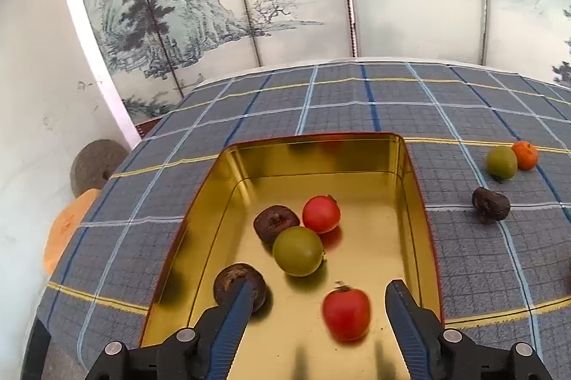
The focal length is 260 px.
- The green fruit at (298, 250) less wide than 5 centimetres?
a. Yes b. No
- a.
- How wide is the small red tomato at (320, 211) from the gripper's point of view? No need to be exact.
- 3 centimetres
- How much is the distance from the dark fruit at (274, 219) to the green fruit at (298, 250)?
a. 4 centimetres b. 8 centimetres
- a.
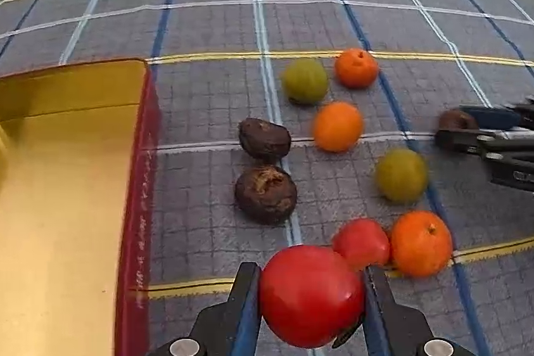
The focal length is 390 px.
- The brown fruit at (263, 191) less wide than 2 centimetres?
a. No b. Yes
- a.
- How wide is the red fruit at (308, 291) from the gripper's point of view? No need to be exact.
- 3 centimetres
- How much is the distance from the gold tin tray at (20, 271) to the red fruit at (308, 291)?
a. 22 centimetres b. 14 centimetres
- a.
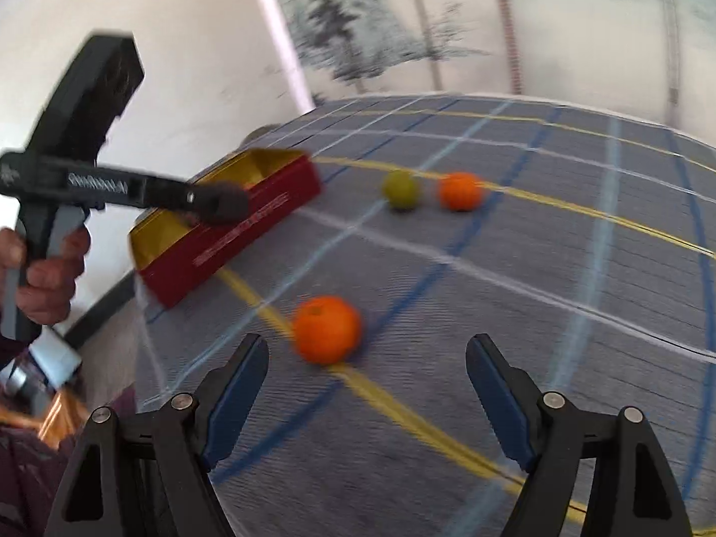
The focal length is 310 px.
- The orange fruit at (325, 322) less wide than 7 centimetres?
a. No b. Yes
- b.
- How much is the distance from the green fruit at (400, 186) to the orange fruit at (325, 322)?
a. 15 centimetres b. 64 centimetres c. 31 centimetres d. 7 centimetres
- a.
